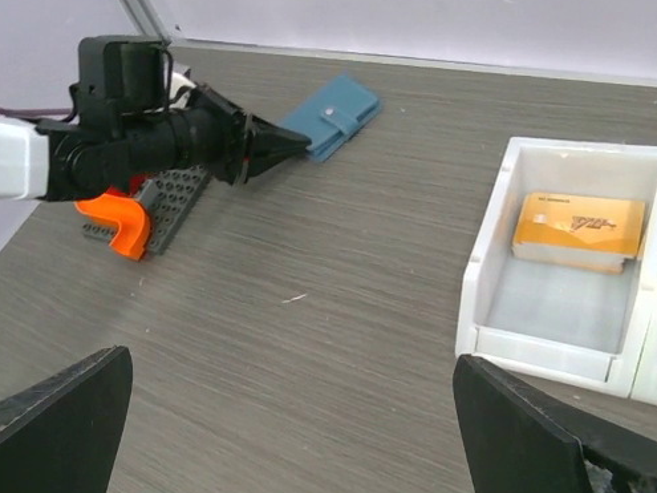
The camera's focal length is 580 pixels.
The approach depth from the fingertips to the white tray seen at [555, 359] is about 0.14 m.
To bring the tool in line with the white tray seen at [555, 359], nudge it right.
